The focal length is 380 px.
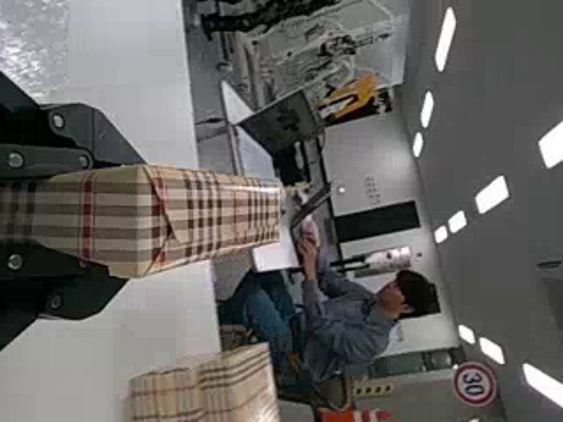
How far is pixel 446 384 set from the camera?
20.703 ft

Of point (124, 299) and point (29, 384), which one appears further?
point (124, 299)

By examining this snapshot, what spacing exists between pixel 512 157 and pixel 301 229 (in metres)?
3.22

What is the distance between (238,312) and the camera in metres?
1.68

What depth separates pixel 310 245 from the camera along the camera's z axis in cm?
167.6

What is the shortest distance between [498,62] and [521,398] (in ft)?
13.84

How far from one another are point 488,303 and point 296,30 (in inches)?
182.76

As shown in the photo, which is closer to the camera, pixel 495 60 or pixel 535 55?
pixel 535 55

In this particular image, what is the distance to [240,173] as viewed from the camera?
111.0cm

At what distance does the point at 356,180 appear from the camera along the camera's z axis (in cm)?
877.5

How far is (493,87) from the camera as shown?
395.9 cm

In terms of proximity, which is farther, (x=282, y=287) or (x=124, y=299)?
(x=282, y=287)

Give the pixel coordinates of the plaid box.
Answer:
[213, 211]

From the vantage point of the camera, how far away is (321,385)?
1921 millimetres

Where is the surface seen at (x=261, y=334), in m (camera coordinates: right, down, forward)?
(-0.084, 0.531, 1.642)

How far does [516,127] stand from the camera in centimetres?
363.8

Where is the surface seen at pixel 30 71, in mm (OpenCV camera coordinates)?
(-169, -95, 264)

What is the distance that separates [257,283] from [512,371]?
192.50 inches
